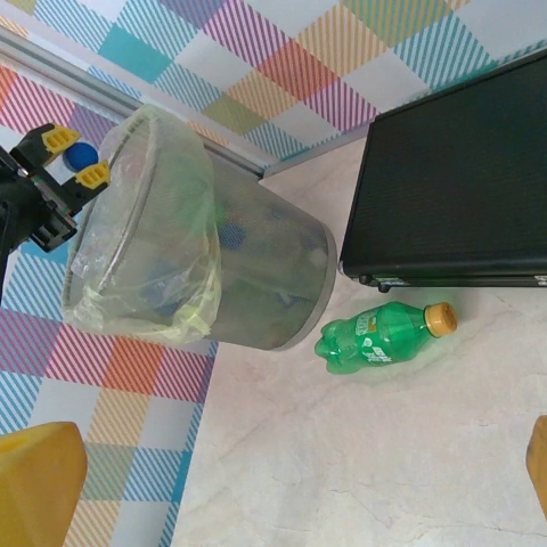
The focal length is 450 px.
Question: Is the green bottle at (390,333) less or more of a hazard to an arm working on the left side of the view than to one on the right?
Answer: less

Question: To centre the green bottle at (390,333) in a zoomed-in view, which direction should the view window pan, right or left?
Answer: right

